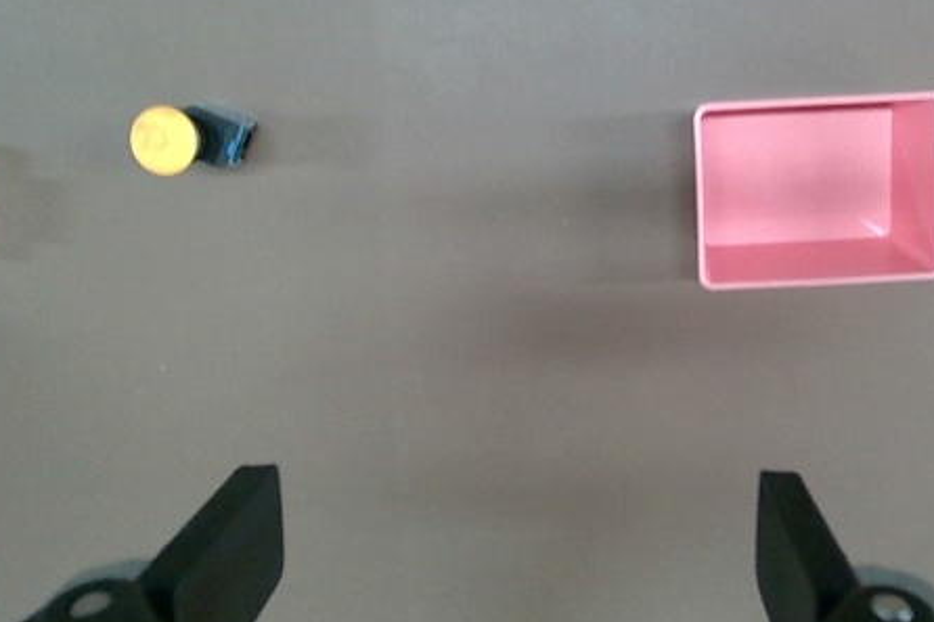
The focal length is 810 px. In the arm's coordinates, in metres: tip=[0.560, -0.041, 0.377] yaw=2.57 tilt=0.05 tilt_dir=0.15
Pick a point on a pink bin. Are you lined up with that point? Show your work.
Pink bin: pixel (819, 193)
Where the gripper would land: (579, 201)
Offset right in the picture ~ 0.158 m
Offset up in the picture ~ 0.003 m
Picture right, in the arm's axes = (cos(yaw), sin(yaw)) = (cos(2.57), sin(2.57)) = (-0.841, 0.541)
Picture up, in the arm's axes = (-sin(yaw), cos(yaw)) = (-0.541, -0.841)
Move = offset right * picture right + offset up * picture up = 0.158 * (-0.841, 0.541) + 0.003 * (-0.541, -0.841) = (-0.135, 0.083) m
Target = tip + move = (0.560, -0.041) + (-0.135, 0.083) = (0.425, 0.042) m
Distance to move = sqrt((-0.135)**2 + 0.083**2) = 0.158 m
Lined up (within 0.02 m)? 0.158 >= 0.02, so no
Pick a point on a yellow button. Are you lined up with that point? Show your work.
Yellow button: pixel (168, 137)
Where the gripper would land: (579, 201)
Offset right in the picture ~ -0.232 m
Offset up in the picture ~ 0.053 m
Picture right, in the arm's axes = (cos(yaw), sin(yaw)) = (cos(2.57), sin(2.57)) = (-0.841, 0.541)
Picture up, in the arm's axes = (-sin(yaw), cos(yaw)) = (-0.541, -0.841)
Move = offset right * picture right + offset up * picture up = -0.232 * (-0.841, 0.541) + 0.053 * (-0.541, -0.841) = (0.166, -0.170) m
Target = tip + move = (0.560, -0.041) + (0.166, -0.170) = (0.726, -0.211) m
Distance to move = sqrt(0.166**2 + (-0.170)**2) = 0.238 m
Lined up (within 0.02 m)? 0.238 >= 0.02, so no
